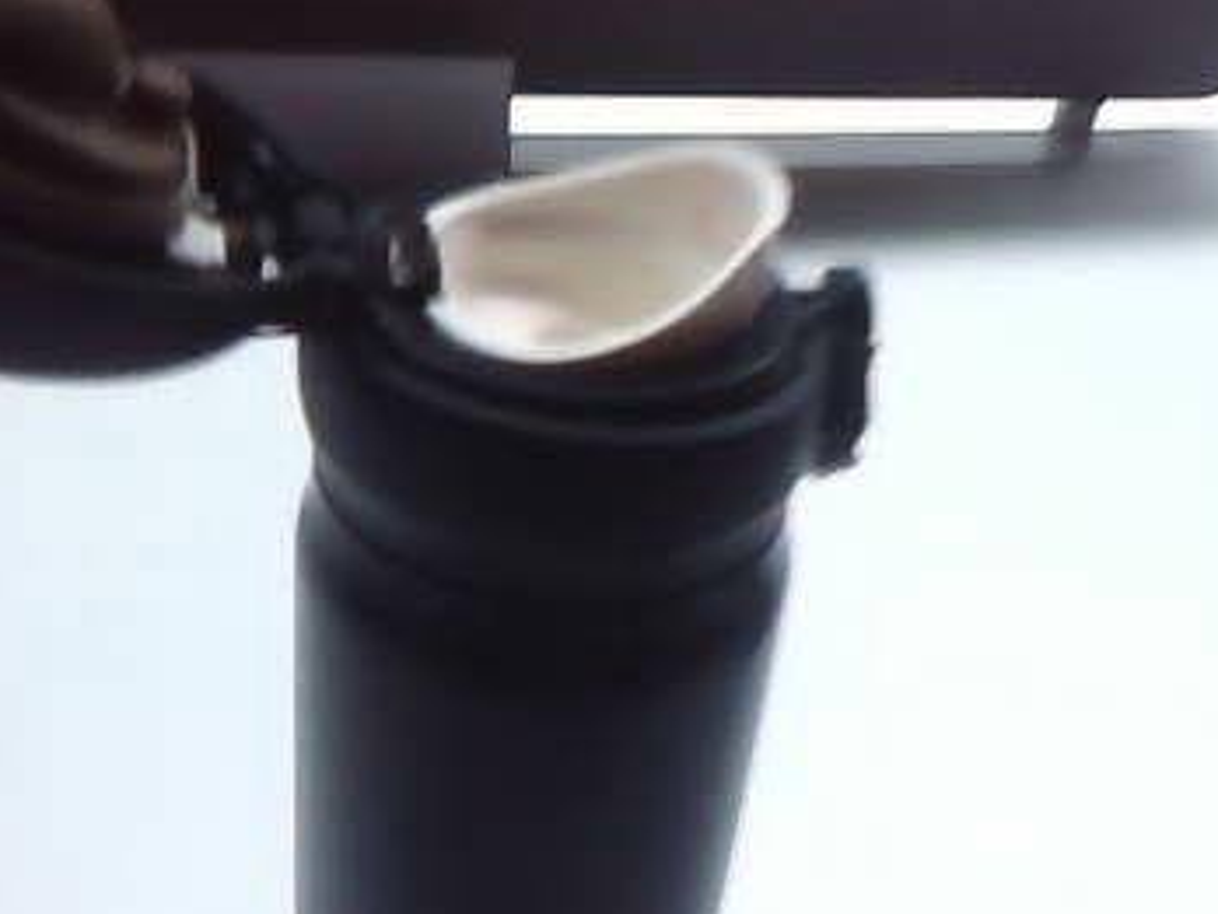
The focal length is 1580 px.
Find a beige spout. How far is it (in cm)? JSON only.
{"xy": [603, 243], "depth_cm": 19.2}
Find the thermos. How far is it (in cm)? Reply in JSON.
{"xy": [537, 807], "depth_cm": 19.2}
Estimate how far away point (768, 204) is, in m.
0.188
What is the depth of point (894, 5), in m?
0.715
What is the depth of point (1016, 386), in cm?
59.8
